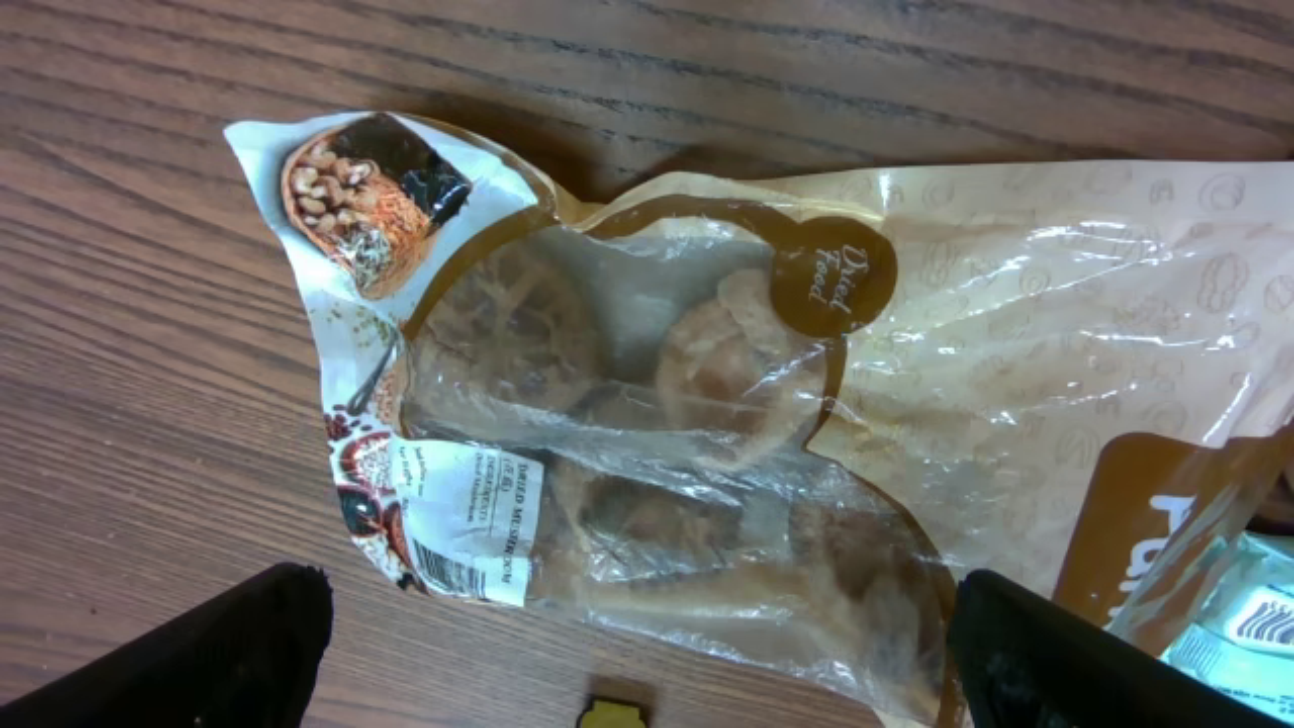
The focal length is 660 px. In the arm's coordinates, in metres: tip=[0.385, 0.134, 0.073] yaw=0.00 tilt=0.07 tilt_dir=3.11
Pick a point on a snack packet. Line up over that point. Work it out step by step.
Snack packet: pixel (720, 403)
Going straight down, the gripper lands at: (659, 429)
Offset right in the picture ≈ 0.013 m
Offset up in the picture ≈ 0.008 m
Picture right, in the arm's axes = (cos(yaw), sin(yaw)) = (cos(0.00), sin(0.00)) = (1.000, 0.000)
Picture up, in the arm's axes = (-sin(yaw), cos(yaw)) = (0.000, 1.000)
Move = offset right · picture right + offset up · picture up = 0.013 · (1.000, 0.000) + 0.008 · (0.000, 1.000) = (0.013, 0.008) m
Goal = tip + move = (0.385, 0.134) + (0.013, 0.008) = (0.398, 0.142) m
Distance to move = √(0.013² + 0.008²) = 0.015 m
Lined up already (within 0.02 m)? 0.015 < 0.02, so yes
